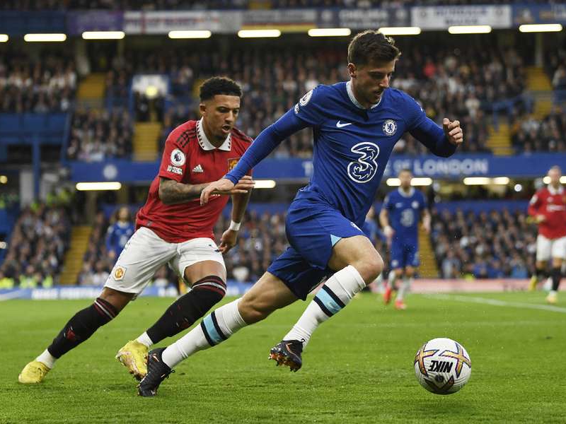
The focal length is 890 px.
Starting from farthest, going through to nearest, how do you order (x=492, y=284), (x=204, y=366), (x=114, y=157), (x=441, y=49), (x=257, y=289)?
1. (x=441, y=49)
2. (x=114, y=157)
3. (x=492, y=284)
4. (x=204, y=366)
5. (x=257, y=289)

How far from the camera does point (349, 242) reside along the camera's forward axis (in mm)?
5387

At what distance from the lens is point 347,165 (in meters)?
5.73

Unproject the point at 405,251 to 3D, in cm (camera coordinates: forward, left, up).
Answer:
(1531, -213, -68)

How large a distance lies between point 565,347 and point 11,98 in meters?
30.9

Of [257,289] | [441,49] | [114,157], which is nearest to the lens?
[257,289]

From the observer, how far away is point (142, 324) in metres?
13.3

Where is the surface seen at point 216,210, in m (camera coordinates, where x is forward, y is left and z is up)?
(7.03, 0.52, 0.01)

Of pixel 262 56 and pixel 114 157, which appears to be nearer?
pixel 114 157

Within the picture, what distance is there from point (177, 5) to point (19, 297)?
55.4 feet

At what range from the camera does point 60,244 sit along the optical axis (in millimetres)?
30559

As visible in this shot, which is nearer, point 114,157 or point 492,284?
point 492,284

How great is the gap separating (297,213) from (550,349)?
4.13 metres

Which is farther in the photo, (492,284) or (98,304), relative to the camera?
(492,284)

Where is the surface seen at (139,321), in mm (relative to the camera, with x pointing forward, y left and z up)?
(14101, 2278, -1738)

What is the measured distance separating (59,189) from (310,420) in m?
33.8

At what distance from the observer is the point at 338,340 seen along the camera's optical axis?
33.0 ft

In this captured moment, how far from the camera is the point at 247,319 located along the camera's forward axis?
5.69m

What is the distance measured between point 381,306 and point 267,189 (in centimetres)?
1779

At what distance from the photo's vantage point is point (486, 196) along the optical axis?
33.5 meters

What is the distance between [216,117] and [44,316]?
10453 millimetres

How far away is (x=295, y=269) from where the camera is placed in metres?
5.69

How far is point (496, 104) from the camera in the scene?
1363 inches
